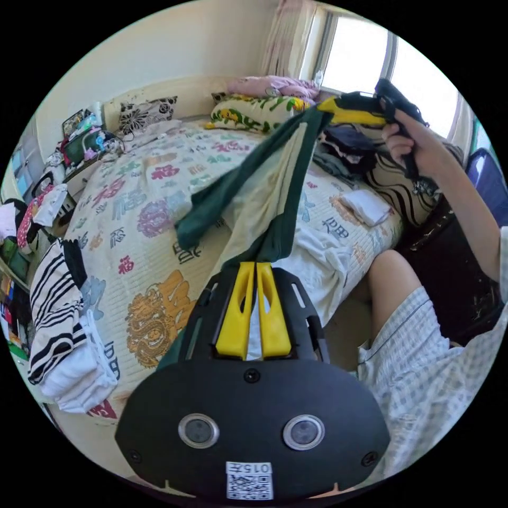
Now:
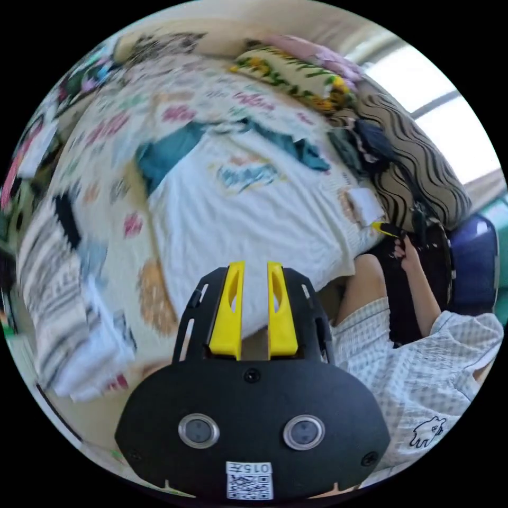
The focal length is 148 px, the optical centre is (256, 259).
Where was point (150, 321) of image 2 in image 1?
[134, 354]
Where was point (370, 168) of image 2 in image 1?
[357, 169]
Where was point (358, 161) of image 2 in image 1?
[343, 166]
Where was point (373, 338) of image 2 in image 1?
[419, 343]
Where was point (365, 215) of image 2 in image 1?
[368, 213]
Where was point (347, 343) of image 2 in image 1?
[386, 364]
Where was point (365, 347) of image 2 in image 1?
[412, 360]
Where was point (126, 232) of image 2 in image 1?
[121, 270]
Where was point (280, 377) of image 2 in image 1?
on the gripper
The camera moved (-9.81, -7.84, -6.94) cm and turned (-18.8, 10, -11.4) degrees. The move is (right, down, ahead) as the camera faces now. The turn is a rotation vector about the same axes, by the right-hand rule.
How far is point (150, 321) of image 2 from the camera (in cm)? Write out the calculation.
Match in image 1: (134, 354)
Lens distortion: too large to triangulate
Depth ≈ 31.2 cm
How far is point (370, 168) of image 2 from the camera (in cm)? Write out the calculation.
Match in image 1: (357, 169)
Lens distortion: too large to triangulate
Depth ≈ 76.2 cm
